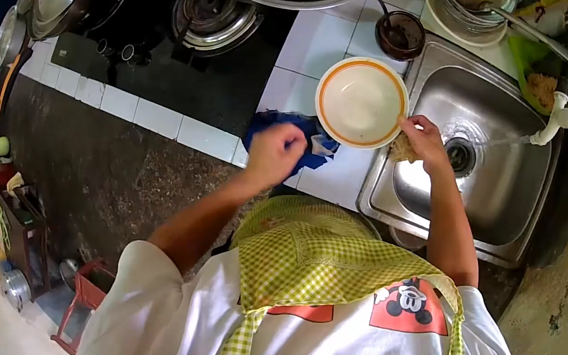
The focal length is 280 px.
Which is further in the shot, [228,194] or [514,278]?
[514,278]

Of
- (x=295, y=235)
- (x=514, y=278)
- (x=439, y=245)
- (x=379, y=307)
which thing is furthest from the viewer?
(x=514, y=278)

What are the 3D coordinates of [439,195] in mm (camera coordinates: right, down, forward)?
(254, 30, 410)

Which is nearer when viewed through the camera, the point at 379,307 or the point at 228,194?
the point at 379,307

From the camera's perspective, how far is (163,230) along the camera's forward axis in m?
0.360

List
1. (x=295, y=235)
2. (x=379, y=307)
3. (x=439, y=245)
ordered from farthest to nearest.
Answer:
(x=439, y=245)
(x=295, y=235)
(x=379, y=307)

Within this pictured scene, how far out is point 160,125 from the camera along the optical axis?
1.501 metres

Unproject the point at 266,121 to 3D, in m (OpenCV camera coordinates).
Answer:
(-0.038, -0.118, 0.582)

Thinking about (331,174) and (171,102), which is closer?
(171,102)

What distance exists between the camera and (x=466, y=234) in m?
0.367

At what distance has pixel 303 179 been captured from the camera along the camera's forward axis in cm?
59.4

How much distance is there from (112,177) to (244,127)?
1.453 m

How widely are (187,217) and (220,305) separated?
0.656 feet

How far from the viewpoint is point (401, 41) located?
491 millimetres

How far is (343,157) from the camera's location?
57.2 cm

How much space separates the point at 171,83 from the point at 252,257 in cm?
42.0

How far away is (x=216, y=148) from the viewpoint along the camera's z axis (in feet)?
2.059

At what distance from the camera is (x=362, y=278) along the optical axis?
0.238m

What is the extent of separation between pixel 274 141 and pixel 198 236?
0.592 feet

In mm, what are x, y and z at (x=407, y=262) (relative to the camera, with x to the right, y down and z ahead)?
(120, 85, 249)

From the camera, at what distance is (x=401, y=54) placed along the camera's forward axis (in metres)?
0.462

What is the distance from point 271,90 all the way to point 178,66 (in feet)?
0.673

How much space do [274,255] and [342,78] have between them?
41.0 centimetres
